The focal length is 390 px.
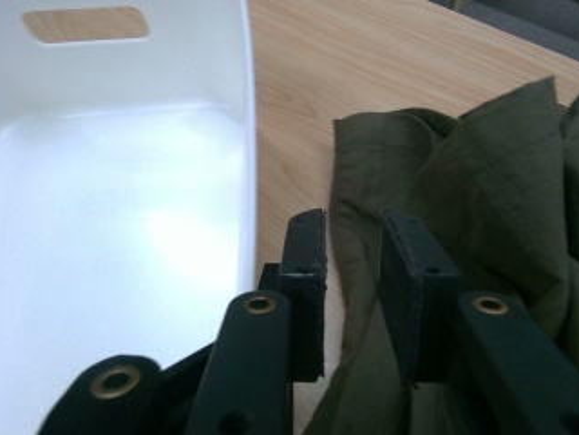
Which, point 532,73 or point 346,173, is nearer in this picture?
point 346,173

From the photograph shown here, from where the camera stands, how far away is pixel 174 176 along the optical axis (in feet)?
0.85

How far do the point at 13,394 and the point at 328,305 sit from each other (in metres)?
0.16

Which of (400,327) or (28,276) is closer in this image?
(400,327)

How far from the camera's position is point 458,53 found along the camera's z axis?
1.036 feet

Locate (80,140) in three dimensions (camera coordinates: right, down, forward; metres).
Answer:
(-0.143, -0.053, 0.282)

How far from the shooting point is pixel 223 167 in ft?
0.86

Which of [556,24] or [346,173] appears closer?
[346,173]

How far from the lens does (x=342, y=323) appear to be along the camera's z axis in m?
0.20

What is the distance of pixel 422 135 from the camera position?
8.99 inches

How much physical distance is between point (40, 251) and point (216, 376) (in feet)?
0.74

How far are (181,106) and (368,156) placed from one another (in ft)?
0.48

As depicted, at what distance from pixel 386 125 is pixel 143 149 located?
16.2 cm

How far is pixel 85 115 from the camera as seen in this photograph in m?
0.29

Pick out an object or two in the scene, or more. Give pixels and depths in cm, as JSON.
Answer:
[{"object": "cloth", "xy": [523, 198], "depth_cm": 13.1}]

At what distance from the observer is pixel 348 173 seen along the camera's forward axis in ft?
0.75

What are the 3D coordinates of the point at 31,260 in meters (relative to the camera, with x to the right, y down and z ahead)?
(-0.146, 0.024, 0.235)

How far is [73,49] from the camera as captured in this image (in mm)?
258
